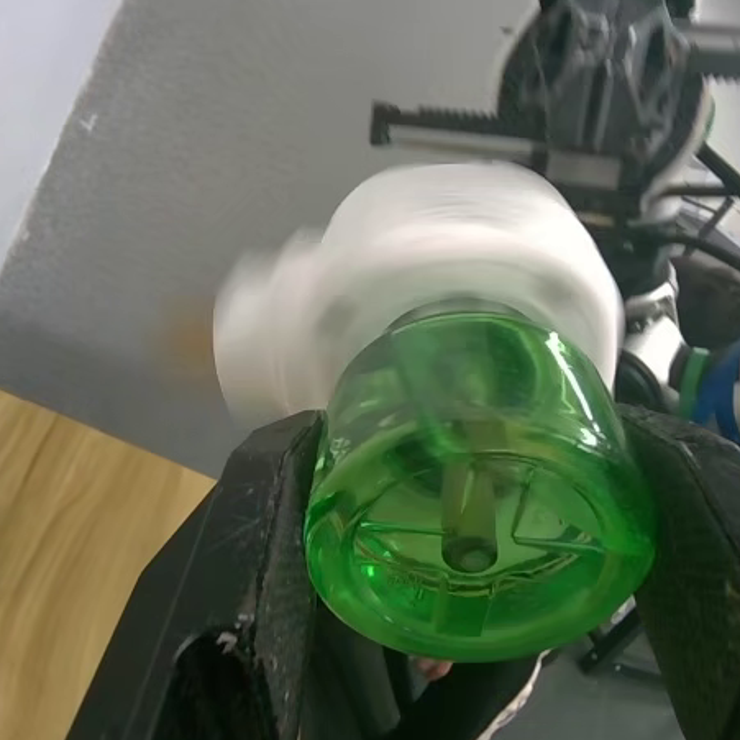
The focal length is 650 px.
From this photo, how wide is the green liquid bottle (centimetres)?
About 3.9 centimetres.
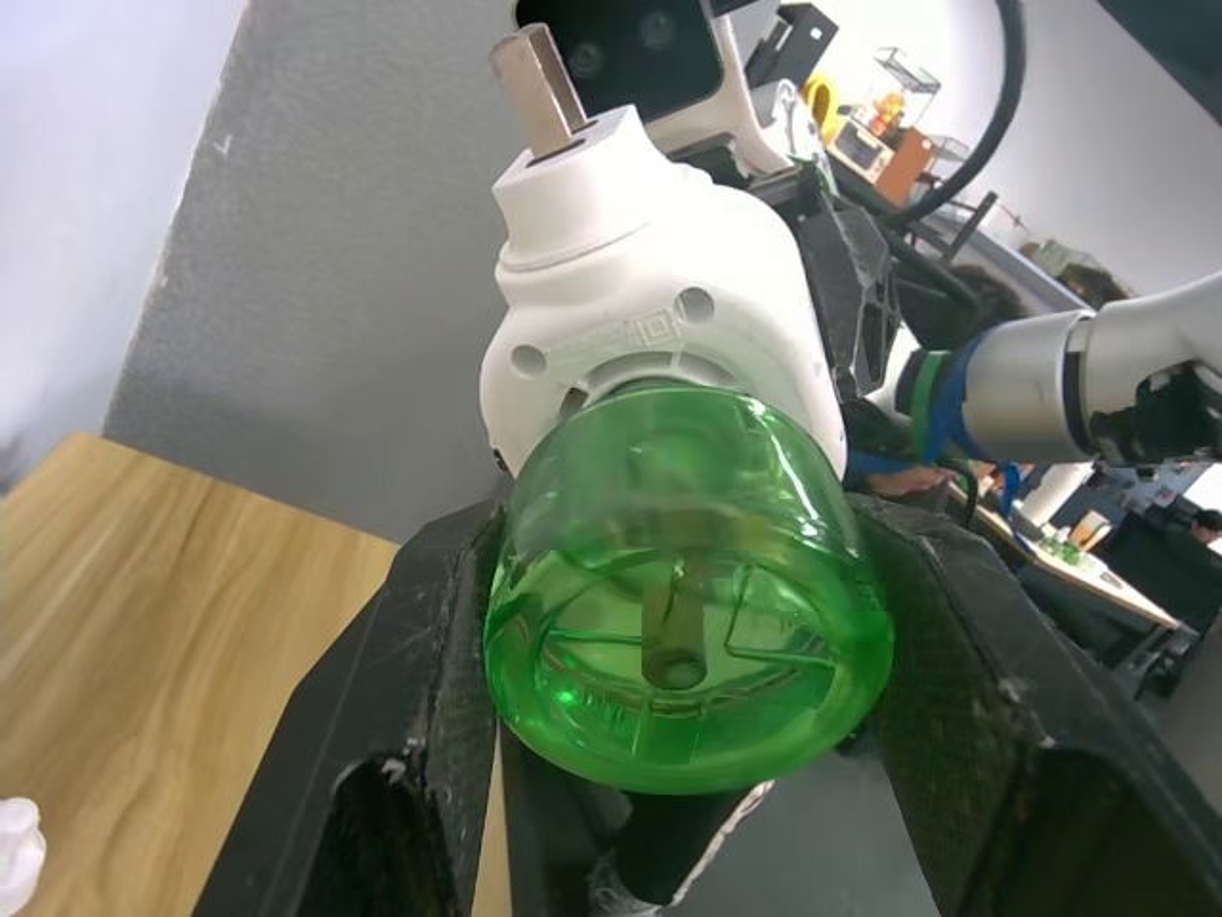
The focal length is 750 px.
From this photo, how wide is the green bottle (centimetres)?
About 4.2 centimetres.
